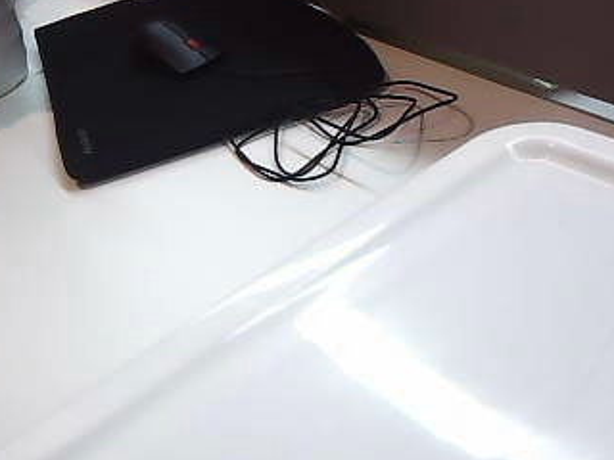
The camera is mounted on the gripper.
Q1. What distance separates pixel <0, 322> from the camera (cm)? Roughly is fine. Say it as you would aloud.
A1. Fifty-nine centimetres.

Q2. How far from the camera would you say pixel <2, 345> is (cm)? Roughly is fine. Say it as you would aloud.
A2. Fifty-seven centimetres.

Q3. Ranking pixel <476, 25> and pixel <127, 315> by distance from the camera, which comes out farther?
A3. Pixel <476, 25>.

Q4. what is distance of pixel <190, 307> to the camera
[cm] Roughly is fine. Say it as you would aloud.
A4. Fifty-seven centimetres.

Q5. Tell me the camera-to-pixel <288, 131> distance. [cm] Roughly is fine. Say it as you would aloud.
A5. Seventy-three centimetres.

